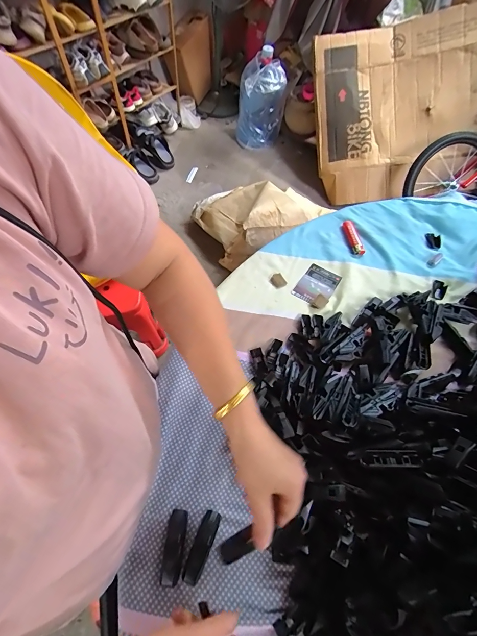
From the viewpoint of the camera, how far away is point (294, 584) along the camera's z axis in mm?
365

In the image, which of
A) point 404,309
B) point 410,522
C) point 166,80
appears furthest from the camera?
point 166,80

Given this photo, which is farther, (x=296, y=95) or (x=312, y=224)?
(x=296, y=95)

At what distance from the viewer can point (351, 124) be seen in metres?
1.901

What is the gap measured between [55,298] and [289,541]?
14.47 inches

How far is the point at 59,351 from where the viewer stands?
7.29 inches

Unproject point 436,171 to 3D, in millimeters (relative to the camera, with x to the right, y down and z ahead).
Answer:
(1141, -842, 1835)

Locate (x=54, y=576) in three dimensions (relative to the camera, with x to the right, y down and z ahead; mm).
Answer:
(-138, 194, 239)

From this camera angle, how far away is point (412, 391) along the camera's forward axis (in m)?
0.449

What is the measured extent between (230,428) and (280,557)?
18.6 cm

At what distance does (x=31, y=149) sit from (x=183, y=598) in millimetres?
448

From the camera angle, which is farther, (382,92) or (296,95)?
(296,95)

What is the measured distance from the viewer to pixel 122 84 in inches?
74.29

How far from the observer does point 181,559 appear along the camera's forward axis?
0.375m

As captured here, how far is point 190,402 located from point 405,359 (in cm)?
33.2

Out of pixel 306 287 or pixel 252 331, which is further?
pixel 306 287

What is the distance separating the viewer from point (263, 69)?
6.325 feet

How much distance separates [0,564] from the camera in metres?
0.177

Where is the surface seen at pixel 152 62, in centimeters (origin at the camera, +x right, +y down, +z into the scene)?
(-59.1, -176.7, 220.5)

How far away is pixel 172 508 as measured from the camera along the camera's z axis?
398mm

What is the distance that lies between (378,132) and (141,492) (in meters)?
2.139

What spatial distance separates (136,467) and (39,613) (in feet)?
0.384

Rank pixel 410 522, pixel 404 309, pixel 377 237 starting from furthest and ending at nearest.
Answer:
1. pixel 377 237
2. pixel 404 309
3. pixel 410 522
